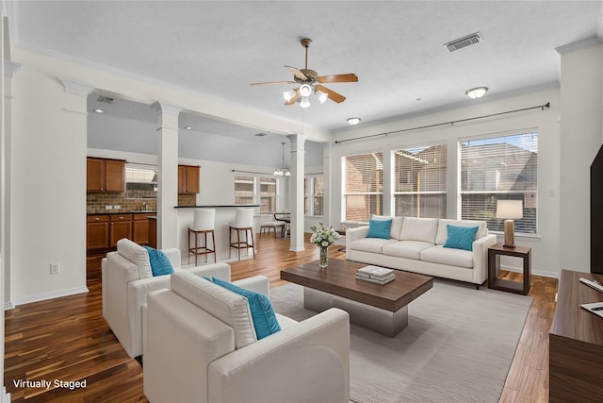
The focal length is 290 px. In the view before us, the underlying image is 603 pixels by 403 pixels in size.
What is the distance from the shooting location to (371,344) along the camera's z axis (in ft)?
8.17

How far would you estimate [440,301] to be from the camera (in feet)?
11.4

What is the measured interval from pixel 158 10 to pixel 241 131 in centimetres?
455

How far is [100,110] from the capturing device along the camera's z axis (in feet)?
18.3

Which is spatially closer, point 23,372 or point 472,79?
point 23,372

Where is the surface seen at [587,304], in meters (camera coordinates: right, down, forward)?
(1.61, 0.58, 1.66)

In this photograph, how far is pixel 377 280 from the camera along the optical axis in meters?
2.82

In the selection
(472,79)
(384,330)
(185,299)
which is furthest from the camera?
(472,79)

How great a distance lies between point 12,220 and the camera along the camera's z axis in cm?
324

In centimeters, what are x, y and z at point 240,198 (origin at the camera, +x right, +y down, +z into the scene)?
(-201, -9, 975)

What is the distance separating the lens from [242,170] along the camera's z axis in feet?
31.7

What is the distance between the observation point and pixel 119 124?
639cm

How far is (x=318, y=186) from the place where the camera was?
9.92 metres

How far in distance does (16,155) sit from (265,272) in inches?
134

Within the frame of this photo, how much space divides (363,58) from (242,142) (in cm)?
536

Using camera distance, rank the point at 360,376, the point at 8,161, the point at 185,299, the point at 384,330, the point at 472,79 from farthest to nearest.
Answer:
the point at 472,79
the point at 8,161
the point at 384,330
the point at 360,376
the point at 185,299

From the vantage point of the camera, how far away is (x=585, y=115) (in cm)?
323

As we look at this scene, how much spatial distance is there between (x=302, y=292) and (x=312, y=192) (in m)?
6.26

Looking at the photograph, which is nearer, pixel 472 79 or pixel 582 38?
pixel 582 38

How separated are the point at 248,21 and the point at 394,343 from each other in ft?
10.8

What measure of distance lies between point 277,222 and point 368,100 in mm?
5623

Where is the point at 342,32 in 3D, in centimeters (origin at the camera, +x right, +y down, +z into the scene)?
(43, -177, 308)

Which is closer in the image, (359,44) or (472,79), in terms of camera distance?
(359,44)
